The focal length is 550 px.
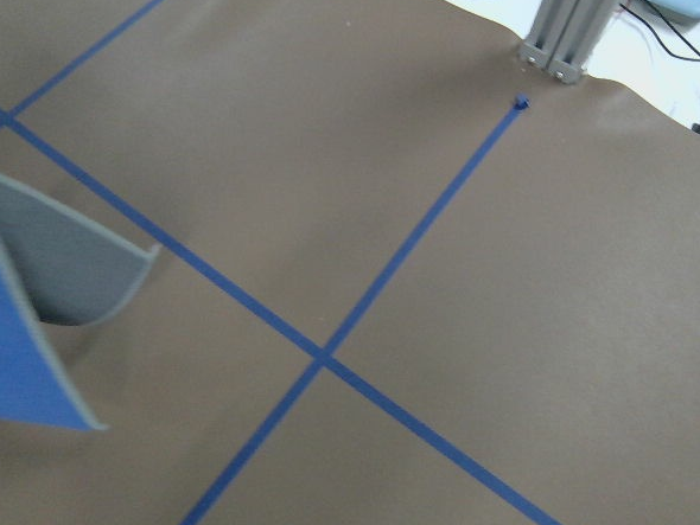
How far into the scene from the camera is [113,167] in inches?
20.73

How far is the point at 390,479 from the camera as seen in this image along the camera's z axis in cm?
41.0

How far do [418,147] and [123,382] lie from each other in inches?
13.23

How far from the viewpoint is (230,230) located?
0.498 meters

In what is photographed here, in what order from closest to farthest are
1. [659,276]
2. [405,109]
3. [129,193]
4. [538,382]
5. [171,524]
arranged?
[171,524] → [538,382] → [659,276] → [129,193] → [405,109]

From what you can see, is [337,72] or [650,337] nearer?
[650,337]

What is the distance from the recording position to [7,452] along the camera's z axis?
1.380 ft

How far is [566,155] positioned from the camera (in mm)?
529

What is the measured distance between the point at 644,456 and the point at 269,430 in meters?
0.289

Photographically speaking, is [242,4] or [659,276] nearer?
[659,276]

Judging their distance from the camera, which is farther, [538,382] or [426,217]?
[426,217]

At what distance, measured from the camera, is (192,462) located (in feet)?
1.364

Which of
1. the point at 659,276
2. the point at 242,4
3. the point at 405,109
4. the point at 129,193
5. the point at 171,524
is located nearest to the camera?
the point at 171,524

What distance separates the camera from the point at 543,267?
481mm

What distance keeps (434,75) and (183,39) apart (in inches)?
10.70

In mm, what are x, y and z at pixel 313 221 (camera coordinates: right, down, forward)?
(-33, -38, 501)

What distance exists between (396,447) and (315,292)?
0.144m

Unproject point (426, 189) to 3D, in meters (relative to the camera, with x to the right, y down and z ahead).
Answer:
(0.072, -0.069, 0.515)

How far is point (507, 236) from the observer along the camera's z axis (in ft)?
1.620

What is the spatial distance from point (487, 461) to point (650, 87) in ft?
1.797

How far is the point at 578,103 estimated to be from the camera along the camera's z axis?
0.556 m

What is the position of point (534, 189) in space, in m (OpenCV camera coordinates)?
(0.174, -0.069, 0.514)

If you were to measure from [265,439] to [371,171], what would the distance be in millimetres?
260
